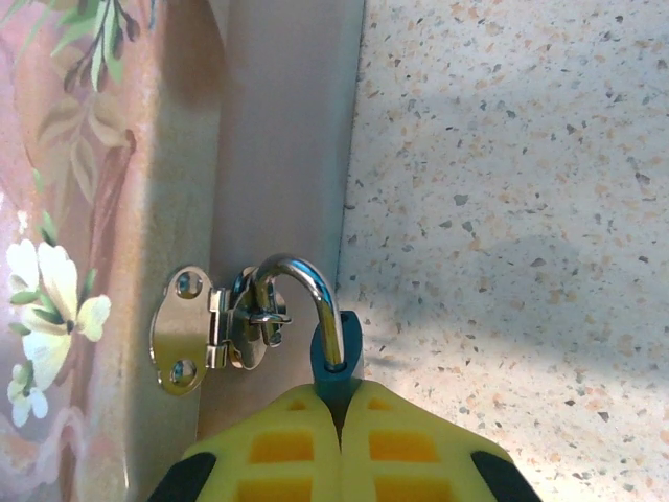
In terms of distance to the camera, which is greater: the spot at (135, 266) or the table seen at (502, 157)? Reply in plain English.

The table seen at (502, 157), it's more distant.

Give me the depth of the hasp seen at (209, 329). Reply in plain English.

Its depth is about 7.4 cm.

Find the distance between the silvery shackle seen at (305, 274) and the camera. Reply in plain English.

Depth: 7.8 cm.

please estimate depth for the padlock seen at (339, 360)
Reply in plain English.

Around 8.1 cm.

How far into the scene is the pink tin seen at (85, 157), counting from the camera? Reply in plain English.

I'd estimate 7.2 cm.

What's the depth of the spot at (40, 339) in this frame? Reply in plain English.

The depth is 7.5 cm.

